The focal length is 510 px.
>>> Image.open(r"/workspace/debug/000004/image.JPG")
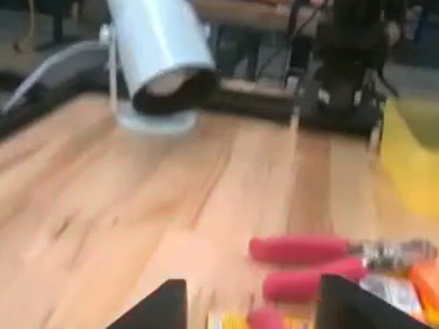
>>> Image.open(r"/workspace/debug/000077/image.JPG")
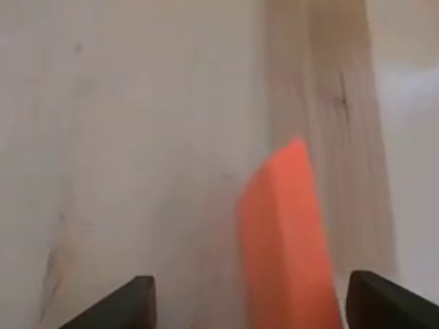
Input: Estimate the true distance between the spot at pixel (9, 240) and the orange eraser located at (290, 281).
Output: about 6.2 cm
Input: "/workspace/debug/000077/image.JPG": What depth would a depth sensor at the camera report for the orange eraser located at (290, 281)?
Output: about 10.6 cm
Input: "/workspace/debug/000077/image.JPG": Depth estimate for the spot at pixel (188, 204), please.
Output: about 12.9 cm
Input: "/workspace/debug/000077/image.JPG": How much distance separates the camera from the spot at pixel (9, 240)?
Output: about 11.0 cm
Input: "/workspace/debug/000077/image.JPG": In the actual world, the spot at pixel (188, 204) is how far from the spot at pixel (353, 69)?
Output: about 8.1 cm
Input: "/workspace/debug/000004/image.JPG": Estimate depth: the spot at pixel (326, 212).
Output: about 48.4 cm
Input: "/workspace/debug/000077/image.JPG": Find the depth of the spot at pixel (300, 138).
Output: about 15.2 cm
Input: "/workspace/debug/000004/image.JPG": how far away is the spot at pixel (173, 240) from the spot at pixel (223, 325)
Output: about 11.8 cm
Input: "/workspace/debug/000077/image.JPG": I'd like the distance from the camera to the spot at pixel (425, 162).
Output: about 16.3 cm
